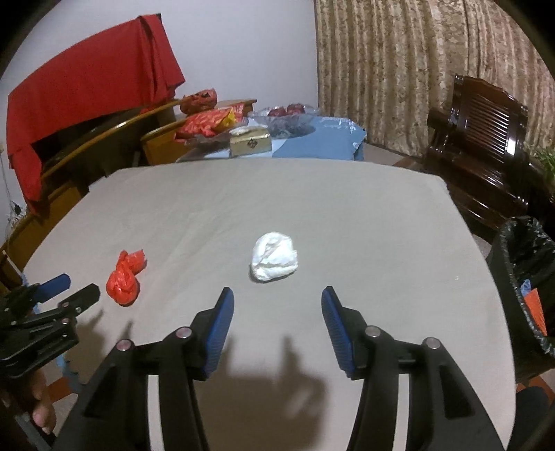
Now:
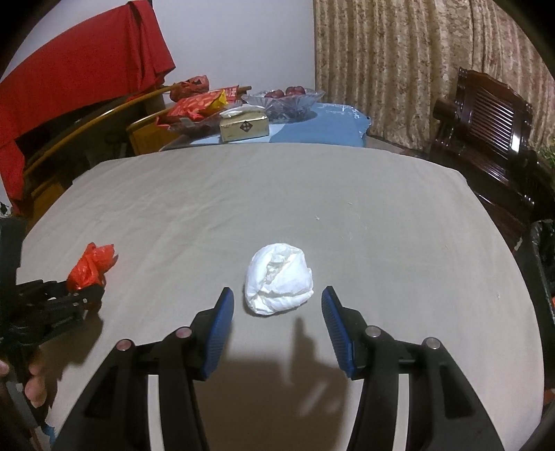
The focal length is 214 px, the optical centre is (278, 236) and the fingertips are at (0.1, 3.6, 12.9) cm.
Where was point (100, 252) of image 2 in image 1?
[133, 257]
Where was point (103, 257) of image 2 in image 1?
[136, 262]
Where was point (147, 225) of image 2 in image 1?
[170, 230]
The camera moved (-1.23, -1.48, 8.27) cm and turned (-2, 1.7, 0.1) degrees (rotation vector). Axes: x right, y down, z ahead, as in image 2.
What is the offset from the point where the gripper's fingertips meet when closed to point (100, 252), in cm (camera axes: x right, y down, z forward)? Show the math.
Match in image 1: (133, 257)
Lens distortion: too large to triangulate
Depth by eye: about 20.5 cm
Right of the camera: about -23.1 cm
Down from the camera: about 2.1 cm
Offset = (right, down, depth) - fingertips = (-23.1, 2.1, 20.5) - (0.1, 3.6, 12.9) = (-23.2, -1.5, 7.6) cm
Between the fingers? no
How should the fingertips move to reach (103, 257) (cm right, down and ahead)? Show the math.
Match in image 1: (136, 262)
Lens distortion: too large to triangulate
Depth by eye: about 20.6 cm
Right of the camera: about -22.6 cm
Down from the camera: about 2.8 cm
Offset = (right, down, depth) - fingertips = (-22.6, 2.8, 20.6) - (0.1, 3.6, 12.9) = (-22.7, -0.8, 7.7) cm
Between the fingers? no
